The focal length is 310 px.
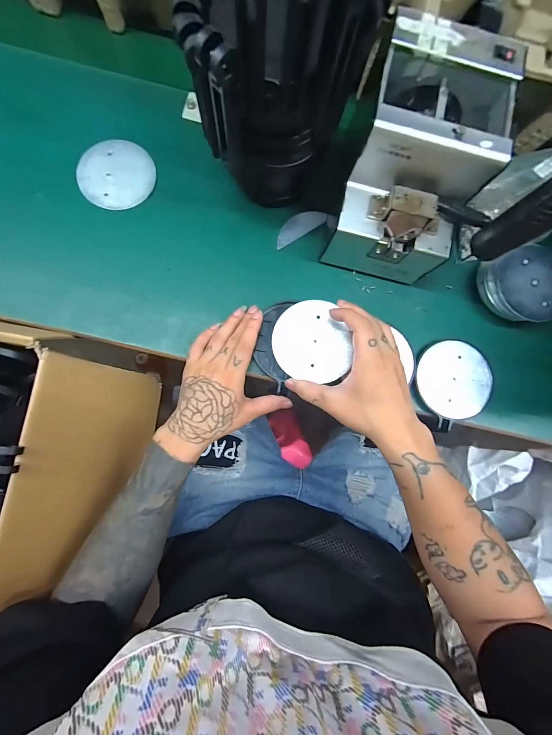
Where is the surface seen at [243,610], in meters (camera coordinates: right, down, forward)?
(-0.030, 0.217, 0.278)

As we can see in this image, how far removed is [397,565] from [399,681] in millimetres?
204

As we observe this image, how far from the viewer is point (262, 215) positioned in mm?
398

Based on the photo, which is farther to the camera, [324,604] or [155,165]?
[155,165]

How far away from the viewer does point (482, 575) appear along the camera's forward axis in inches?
11.73

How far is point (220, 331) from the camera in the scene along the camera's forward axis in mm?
358

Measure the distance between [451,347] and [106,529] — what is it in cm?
44.1

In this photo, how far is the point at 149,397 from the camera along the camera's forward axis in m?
0.432

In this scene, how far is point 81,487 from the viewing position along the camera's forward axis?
13.36 inches

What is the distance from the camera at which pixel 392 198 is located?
0.995ft

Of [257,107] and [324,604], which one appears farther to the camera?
[324,604]

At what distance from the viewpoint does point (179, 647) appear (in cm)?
22.2

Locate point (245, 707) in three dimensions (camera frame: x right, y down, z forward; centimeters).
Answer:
(-2.0, 21.9, 20.1)

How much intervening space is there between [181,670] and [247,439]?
0.330 metres

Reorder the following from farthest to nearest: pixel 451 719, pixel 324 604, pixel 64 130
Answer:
pixel 64 130
pixel 324 604
pixel 451 719

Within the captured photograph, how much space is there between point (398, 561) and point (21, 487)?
1.500 feet

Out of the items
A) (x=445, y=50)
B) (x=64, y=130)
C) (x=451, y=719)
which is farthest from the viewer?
(x=64, y=130)

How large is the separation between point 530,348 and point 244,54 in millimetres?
461

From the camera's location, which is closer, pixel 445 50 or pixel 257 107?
pixel 257 107

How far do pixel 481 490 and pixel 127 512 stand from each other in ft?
1.867

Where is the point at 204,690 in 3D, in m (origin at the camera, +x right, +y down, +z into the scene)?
(-0.046, 0.207, 0.199)

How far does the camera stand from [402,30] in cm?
26.8

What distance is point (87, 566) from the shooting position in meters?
0.296
